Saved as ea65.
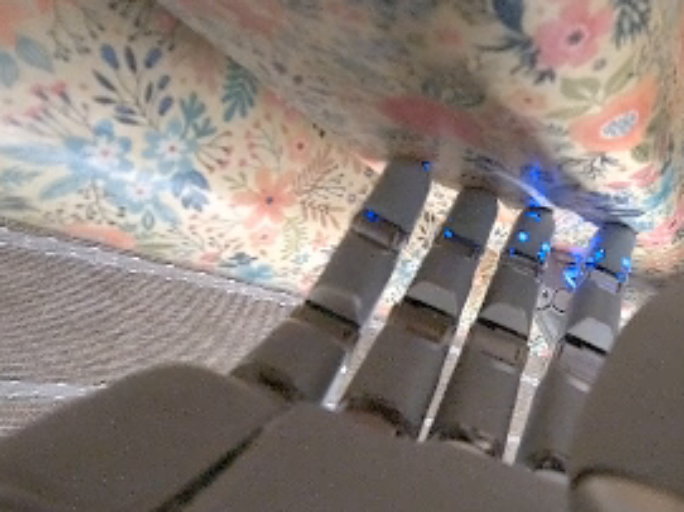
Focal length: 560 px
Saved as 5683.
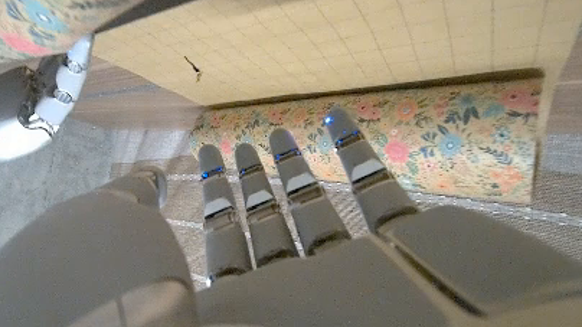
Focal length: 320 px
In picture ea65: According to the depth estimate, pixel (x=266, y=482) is three inches from the camera.
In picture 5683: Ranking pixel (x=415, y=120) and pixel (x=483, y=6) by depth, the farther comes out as pixel (x=415, y=120).
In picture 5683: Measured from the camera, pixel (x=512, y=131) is thirteen inches away.
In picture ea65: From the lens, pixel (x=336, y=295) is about four inches away.
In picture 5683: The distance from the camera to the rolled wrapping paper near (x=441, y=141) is fourteen inches.
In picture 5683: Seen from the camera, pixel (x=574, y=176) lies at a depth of nineteen inches.
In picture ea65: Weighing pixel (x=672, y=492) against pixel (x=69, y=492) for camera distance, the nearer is pixel (x=672, y=492).
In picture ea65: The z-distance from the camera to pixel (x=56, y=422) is three inches.
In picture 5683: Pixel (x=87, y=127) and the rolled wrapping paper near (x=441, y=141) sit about thirty-nine inches from each other.
